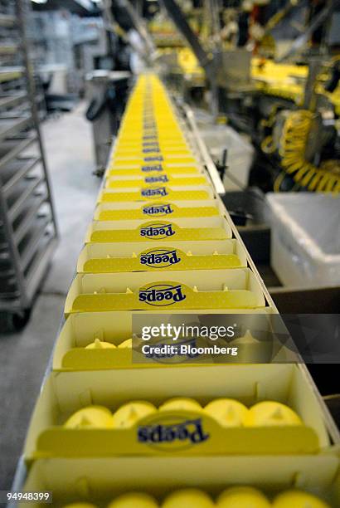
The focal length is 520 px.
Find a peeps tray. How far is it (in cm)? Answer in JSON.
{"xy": [176, 422], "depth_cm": 37.2}
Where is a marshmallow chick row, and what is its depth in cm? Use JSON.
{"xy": [212, 409], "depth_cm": 40.0}
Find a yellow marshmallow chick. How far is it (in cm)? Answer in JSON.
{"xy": [271, 415], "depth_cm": 38.7}
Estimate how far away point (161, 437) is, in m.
0.365
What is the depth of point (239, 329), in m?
0.477
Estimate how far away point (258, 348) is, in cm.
45.2
